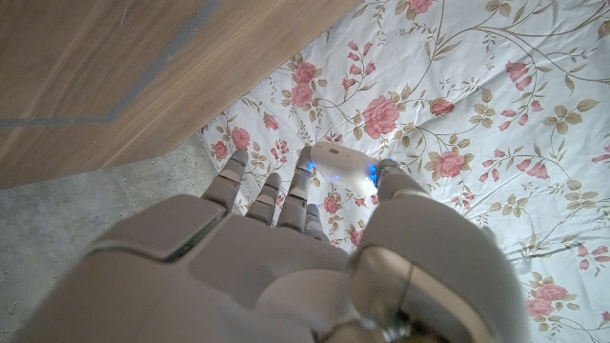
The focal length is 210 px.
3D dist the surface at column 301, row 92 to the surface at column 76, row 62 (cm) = 39
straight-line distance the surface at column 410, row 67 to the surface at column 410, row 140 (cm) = 14
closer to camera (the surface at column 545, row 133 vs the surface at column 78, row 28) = surface at column 78, row 28
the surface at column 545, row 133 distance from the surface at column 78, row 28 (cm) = 69
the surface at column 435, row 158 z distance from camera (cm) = 47
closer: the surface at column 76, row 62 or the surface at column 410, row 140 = surface at column 76, row 62
